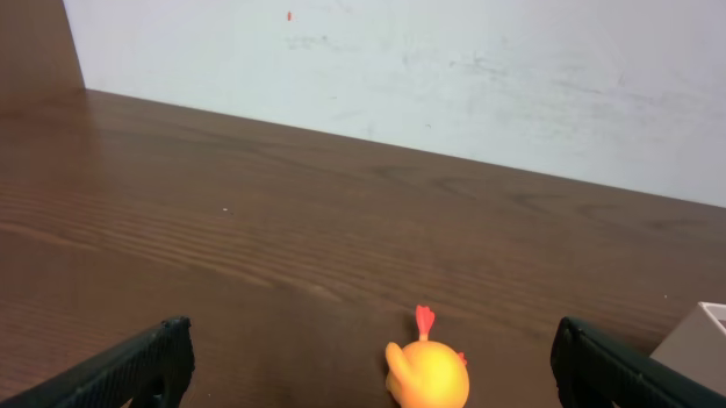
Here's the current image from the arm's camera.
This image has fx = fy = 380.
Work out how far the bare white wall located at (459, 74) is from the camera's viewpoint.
21.2 inches.
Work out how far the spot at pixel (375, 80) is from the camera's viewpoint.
22.1 inches.
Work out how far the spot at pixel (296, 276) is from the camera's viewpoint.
13.4 inches.
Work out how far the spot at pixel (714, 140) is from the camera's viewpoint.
21.1 inches.
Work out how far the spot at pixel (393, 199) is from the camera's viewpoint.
18.6 inches.
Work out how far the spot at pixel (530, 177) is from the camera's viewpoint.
23.1 inches.
